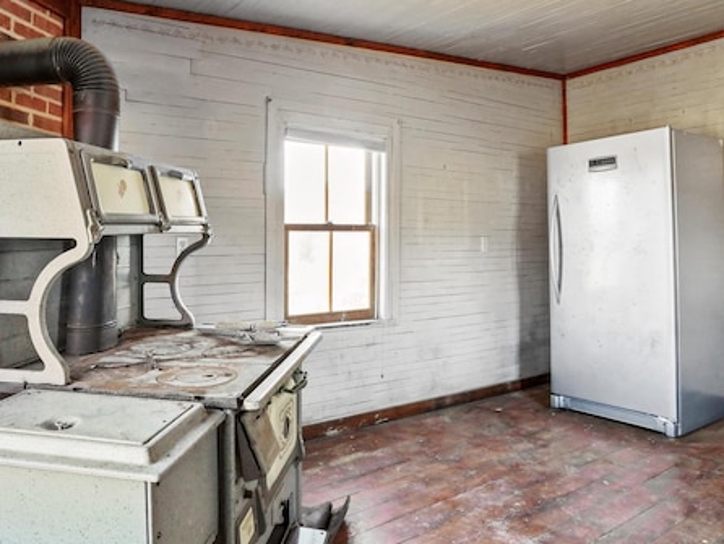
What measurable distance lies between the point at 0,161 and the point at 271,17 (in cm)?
227

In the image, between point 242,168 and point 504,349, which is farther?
point 504,349

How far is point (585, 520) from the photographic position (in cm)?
274

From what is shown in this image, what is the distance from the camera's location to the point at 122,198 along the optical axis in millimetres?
1821

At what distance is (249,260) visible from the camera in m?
3.49

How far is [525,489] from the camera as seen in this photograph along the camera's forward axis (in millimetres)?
3041

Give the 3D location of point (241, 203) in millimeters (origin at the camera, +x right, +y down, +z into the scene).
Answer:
(-749, -422, 3423)

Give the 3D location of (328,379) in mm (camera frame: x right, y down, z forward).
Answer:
(-230, 714, 3819)

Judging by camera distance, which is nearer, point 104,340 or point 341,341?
point 104,340

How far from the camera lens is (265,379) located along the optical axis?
1691 mm

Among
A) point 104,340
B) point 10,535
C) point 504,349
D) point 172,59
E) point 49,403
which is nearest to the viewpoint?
point 10,535

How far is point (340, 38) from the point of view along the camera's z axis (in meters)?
3.78

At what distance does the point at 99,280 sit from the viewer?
197 centimetres

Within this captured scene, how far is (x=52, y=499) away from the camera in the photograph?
1178 millimetres

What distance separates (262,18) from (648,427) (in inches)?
143

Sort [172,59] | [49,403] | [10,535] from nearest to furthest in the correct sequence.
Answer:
[10,535] → [49,403] → [172,59]

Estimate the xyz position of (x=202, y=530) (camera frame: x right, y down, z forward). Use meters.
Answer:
(-0.40, 0.64, 1.42)

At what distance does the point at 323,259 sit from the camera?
389 centimetres

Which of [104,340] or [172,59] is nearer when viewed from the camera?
[104,340]

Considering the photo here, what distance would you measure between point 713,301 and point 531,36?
222 centimetres

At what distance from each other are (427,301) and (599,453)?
58.3 inches

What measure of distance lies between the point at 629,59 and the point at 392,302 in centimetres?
277

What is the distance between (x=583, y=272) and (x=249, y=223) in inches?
95.6
